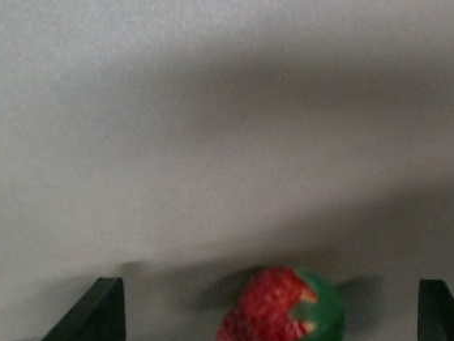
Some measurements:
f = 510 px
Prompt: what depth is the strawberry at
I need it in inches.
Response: ~5.6 inches

